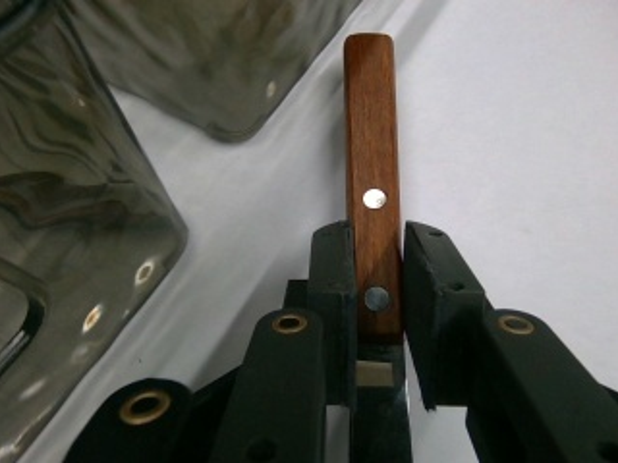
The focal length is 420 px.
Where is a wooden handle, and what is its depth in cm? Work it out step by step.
Location: (371, 182)
Edges: (348, 190), (398, 188)
Apparent span = √((398 - 348)² + (190 - 188)²) = 50 px
True span ≈ 1.2 cm
Distance from the camera = focal length · true span / apparent span = 420 · 1.2 / 50 = 10.1 cm
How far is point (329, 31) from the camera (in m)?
0.154
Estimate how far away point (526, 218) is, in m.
0.133
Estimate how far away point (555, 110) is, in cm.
15.2
